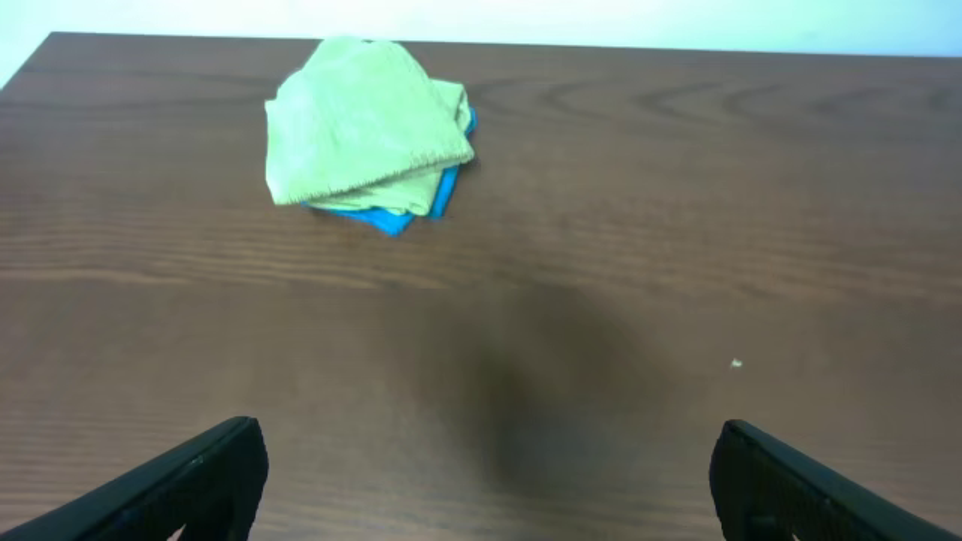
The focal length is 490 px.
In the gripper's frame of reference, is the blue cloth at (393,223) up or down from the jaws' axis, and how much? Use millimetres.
Down 79 mm
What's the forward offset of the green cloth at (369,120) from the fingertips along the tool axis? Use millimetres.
350 mm
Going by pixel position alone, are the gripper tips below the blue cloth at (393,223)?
Yes
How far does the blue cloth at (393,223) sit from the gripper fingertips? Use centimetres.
35.3 cm
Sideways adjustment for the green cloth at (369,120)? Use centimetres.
Left 9.6 cm
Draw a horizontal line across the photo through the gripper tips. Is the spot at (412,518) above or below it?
Below
